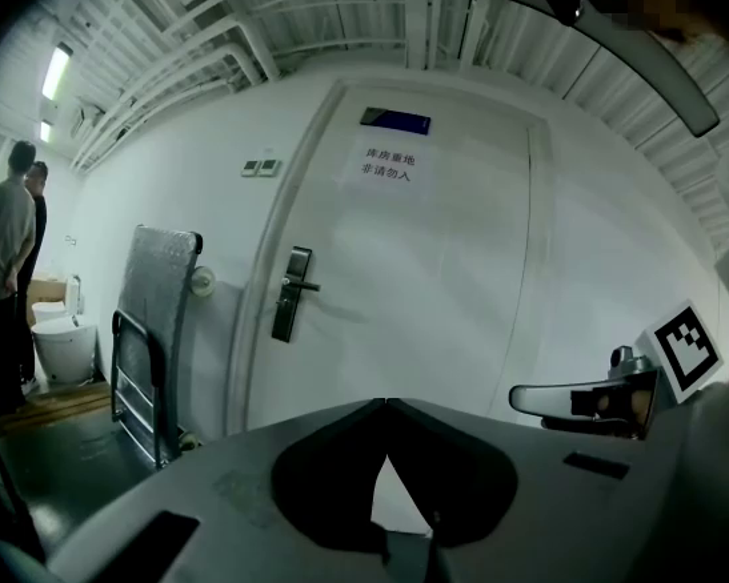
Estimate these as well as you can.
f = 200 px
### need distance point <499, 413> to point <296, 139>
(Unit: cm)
136.7 centimetres

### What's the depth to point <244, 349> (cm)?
68.7 centimetres

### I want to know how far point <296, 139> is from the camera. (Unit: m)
0.768 metres

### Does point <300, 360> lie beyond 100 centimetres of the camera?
Nope

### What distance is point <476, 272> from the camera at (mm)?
605 millimetres

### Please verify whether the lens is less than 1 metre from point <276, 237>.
Yep

